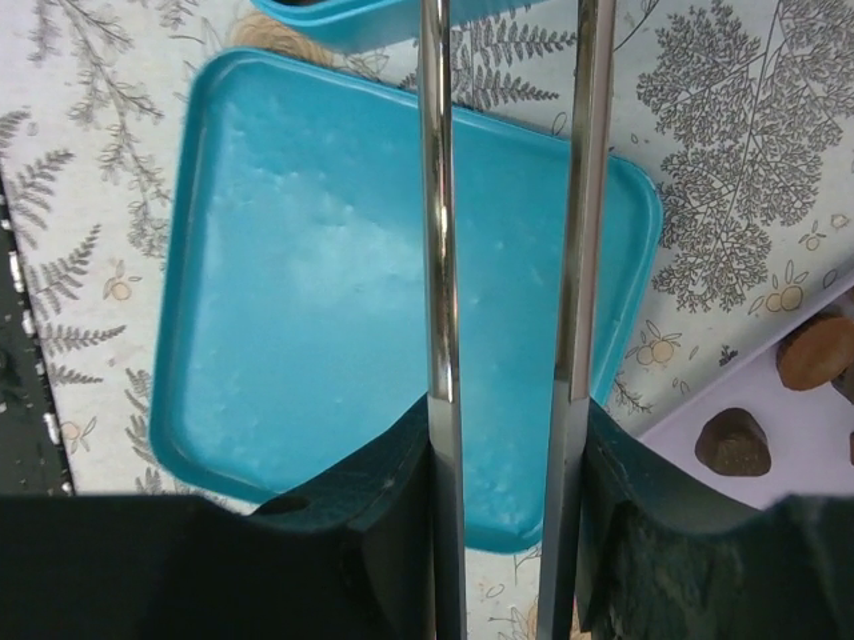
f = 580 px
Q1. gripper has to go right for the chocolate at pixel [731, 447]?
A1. Yes

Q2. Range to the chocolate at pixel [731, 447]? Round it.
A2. 25 centimetres

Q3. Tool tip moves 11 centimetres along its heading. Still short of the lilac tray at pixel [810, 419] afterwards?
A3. No

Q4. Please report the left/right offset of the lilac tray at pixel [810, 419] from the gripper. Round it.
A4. Right 14 centimetres

